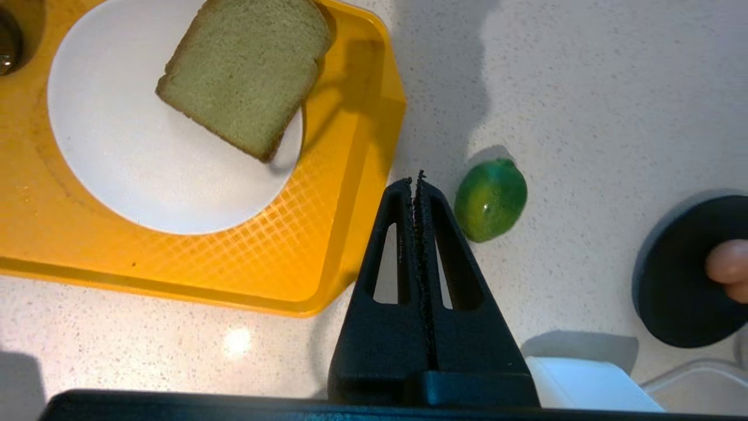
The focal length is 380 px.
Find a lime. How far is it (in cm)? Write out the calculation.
Position in the image: (490, 200)
Opposite edges: (473, 167), (507, 230)
Size in pixels = √((507 − 473)² + (230 − 167)²) = 72 px
Actual size ≈ 6.7 cm
Distance from the camera = focal length × actual size ÷ size in pixels = 380 × 6.7 ÷ 72 = 35.4 cm
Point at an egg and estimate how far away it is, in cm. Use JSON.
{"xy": [728, 270], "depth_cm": 41.9}
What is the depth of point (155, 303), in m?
0.374
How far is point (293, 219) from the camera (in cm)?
37.4
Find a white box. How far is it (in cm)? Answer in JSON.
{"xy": [584, 383], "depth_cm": 39.6}
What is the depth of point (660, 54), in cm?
38.2
